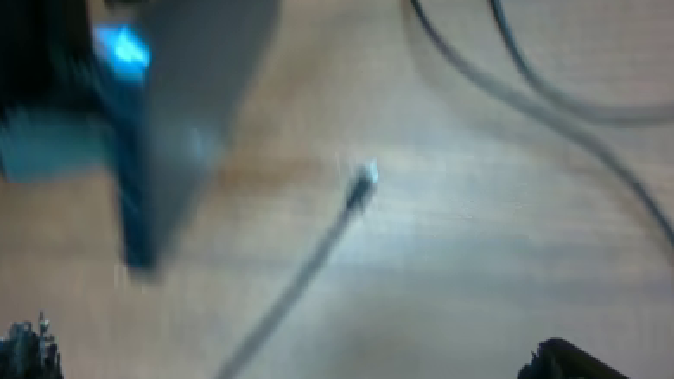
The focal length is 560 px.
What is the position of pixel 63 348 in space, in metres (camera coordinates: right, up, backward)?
(-0.179, -0.104, -0.359)

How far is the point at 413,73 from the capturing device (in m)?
0.36

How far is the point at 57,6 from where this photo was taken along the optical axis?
20.0 centimetres

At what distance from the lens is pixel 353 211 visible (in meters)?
0.36

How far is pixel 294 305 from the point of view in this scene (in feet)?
1.15

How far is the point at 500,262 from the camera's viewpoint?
345mm

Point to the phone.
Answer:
(194,77)

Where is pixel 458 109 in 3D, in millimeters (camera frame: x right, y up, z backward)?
(77, 51, -360)

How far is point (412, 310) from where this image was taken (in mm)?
346

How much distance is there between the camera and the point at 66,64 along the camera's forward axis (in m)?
0.21

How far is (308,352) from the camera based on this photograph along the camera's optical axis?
34.7 centimetres

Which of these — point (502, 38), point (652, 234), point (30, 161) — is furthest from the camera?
point (502, 38)

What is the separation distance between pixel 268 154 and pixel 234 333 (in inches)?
4.52

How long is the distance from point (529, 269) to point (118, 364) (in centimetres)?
26.2

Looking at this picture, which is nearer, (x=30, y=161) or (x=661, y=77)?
(x=30, y=161)

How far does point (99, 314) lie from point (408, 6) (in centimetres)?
28.8

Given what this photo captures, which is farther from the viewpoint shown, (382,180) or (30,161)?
(382,180)

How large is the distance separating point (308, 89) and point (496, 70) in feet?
0.40
